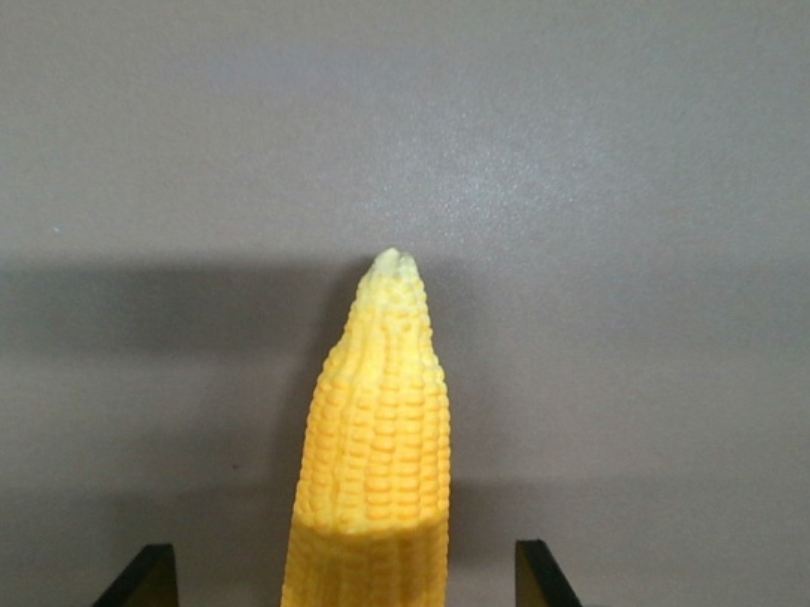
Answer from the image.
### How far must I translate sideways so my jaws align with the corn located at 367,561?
0.6 cm to the right

